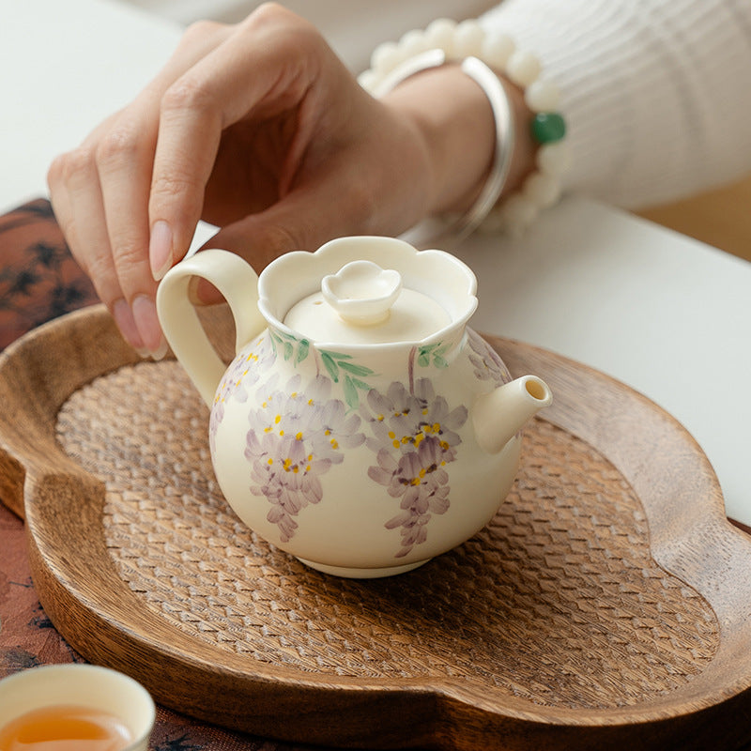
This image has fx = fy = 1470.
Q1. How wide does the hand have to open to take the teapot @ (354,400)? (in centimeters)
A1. 11.2cm

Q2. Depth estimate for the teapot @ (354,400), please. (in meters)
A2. 0.406m

